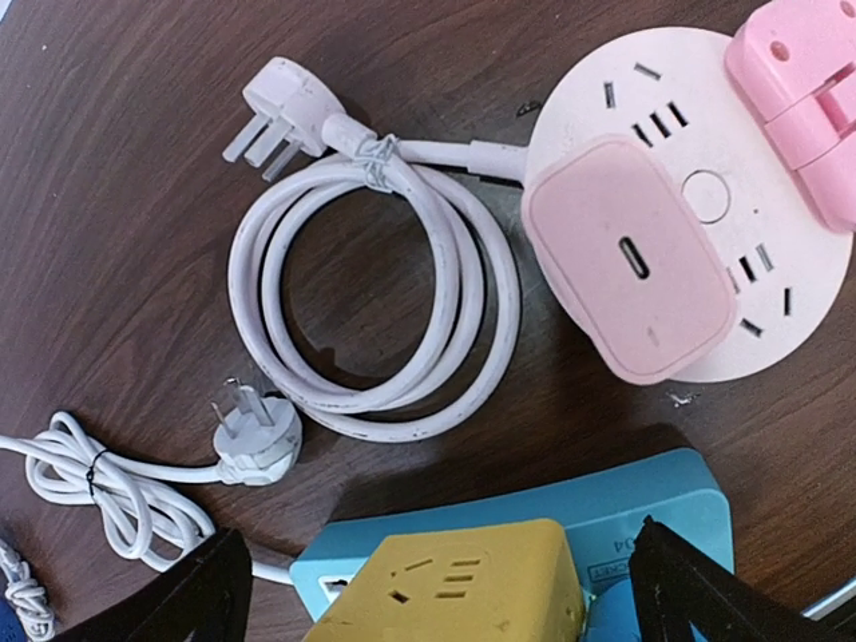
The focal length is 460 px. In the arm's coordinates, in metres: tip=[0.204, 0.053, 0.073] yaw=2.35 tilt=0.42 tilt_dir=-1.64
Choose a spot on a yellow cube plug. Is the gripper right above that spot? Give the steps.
Yellow cube plug: at (455, 589)
Spot straight below the gripper: (494, 452)
Gap right in the image ≈ 0.003 m
Gap up in the image ≈ -0.008 m
Image right, in the arm's axes = (cos(yaw), sin(yaw)) = (cos(2.35), sin(2.35)) = (-0.703, 0.711)
Image up, in the arm's axes = (-sin(yaw), cos(yaw)) = (-0.711, -0.703)
Move = gap right × image right + gap up × image up = 0.003 × (-0.703, 0.711) + (-0.008) × (-0.711, -0.703) = (0.004, 0.008) m
Goal = tip + move = (0.204, 0.053) + (0.004, 0.008) = (0.208, 0.061) m
Length of the move = √(0.004² + 0.008²) = 0.009 m
Lined up (within 0.02 m)? 0.009 < 0.02, so yes
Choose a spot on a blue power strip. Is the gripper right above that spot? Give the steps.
Blue power strip: at (642, 502)
Spot straight below the gripper: (494, 452)
Gap right in the image ≈ 0.049 m
Gap up in the image ≈ -0.002 m
Image right, in the arm's axes = (cos(yaw), sin(yaw)) = (cos(2.35), sin(2.35)) = (-0.703, 0.711)
Image up, in the arm's axes = (-sin(yaw), cos(yaw)) = (-0.711, -0.703)
Move = gap right × image right + gap up × image up = 0.049 × (-0.703, 0.711) + (-0.002) × (-0.711, -0.703) = (-0.033, 0.036) m
Goal = tip + move = (0.204, 0.053) + (-0.033, 0.036) = (0.171, 0.089) m
Length of the move = √((-0.033)² + 0.036²) = 0.049 m
Lined up (within 0.02 m)? 0.049 ≥ 0.02, so no
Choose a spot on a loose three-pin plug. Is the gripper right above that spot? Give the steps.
Loose three-pin plug: at (274, 109)
Spot straight below the gripper: (494, 452)
Gap right in the image ≈ -0.062 m
Gap up in the image ≈ 0.117 m
Image right, in the arm's axes = (cos(yaw), sin(yaw)) = (cos(2.35), sin(2.35)) = (-0.703, 0.711)
Image up, in the arm's axes = (-sin(yaw), cos(yaw)) = (-0.711, -0.703)
Move = gap right × image right + gap up × image up = -0.062 × (-0.703, 0.711) + 0.117 × (-0.711, -0.703) = (-0.040, -0.126) m
Goal = tip + move = (0.204, 0.053) + (-0.040, -0.126) = (0.164, -0.073) m
Length of the move = √((-0.040)² + (-0.126)²) = 0.132 m
Lined up (within 0.02 m)? 0.132 ≥ 0.02, so no
